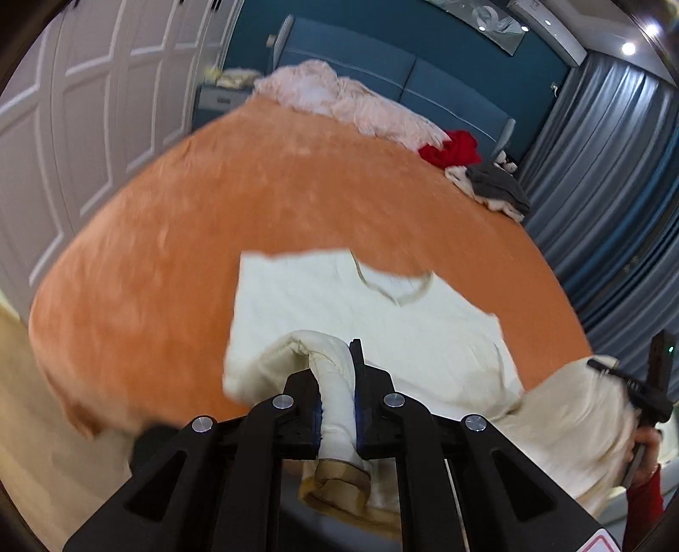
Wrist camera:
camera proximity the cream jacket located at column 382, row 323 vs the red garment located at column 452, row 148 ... the cream jacket
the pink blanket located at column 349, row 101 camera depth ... 119.4 cm
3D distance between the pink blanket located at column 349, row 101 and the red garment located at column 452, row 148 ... 66.9 cm
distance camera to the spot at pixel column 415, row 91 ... 141.7 cm
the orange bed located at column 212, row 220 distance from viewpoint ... 45.7 cm
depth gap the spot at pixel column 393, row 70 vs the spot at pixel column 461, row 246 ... 56.6 cm
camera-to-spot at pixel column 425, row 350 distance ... 41.1 cm
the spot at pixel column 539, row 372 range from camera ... 52.1 cm
